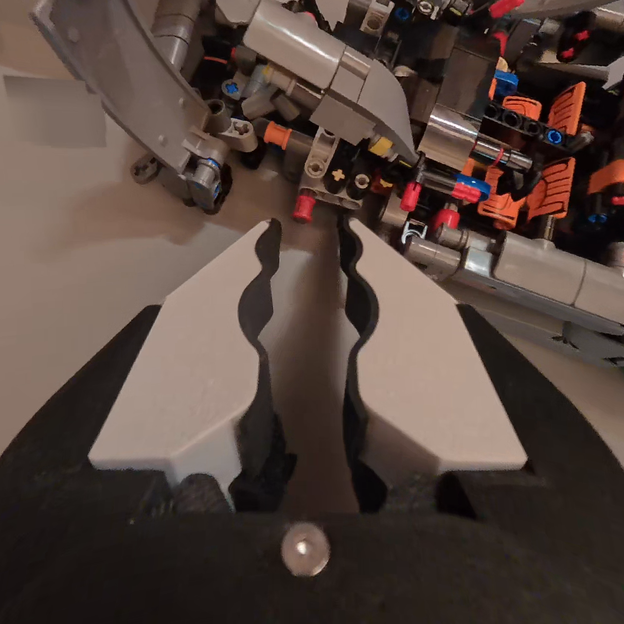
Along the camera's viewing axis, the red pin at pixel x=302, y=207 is 14 cm out.
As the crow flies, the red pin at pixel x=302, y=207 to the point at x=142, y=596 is 12 cm.
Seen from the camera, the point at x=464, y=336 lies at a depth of 9 cm.
